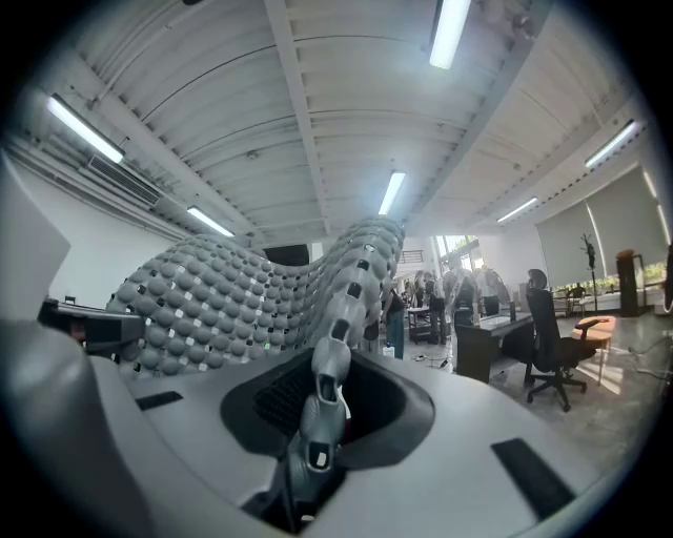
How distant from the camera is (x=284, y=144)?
1463mm

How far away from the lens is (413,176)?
79.92 inches

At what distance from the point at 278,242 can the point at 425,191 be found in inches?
132.71

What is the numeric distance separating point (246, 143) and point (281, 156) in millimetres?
433

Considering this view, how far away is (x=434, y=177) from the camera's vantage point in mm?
2011

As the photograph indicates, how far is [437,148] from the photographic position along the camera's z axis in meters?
1.492

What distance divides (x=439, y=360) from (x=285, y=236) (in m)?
4.054

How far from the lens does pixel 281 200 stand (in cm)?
247.0

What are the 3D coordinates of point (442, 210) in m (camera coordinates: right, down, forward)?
(2.336, -1.328, 2.950)

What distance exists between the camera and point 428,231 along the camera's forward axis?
369.2cm

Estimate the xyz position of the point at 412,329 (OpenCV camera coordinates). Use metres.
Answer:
(1.754, 1.315, 3.256)

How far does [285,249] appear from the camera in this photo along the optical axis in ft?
14.058

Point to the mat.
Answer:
(243, 298)

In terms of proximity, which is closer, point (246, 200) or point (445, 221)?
point (246, 200)

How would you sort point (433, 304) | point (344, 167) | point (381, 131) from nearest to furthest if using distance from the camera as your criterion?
point (381, 131)
point (344, 167)
point (433, 304)

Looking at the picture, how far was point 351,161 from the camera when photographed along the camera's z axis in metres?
1.788

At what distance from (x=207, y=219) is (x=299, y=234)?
2071 millimetres

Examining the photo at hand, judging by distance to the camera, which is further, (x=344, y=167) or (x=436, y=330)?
(x=436, y=330)
